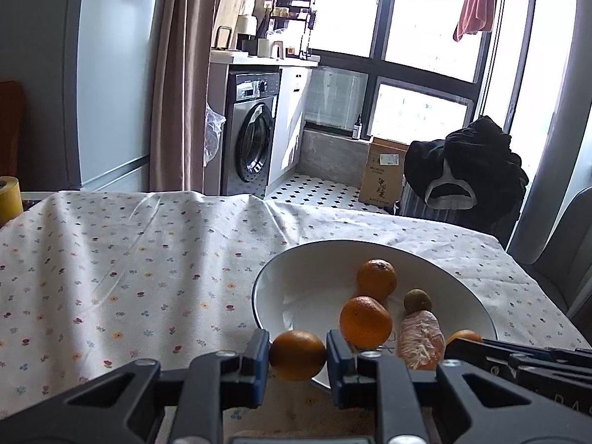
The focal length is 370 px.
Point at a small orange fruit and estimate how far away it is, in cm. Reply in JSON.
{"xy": [365, 323], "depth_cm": 27.1}
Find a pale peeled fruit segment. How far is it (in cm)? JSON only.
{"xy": [420, 343], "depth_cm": 27.7}
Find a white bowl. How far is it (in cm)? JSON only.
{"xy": [302, 290], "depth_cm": 32.6}
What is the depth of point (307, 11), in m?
2.310
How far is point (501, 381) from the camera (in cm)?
8.1
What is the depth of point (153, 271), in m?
0.344
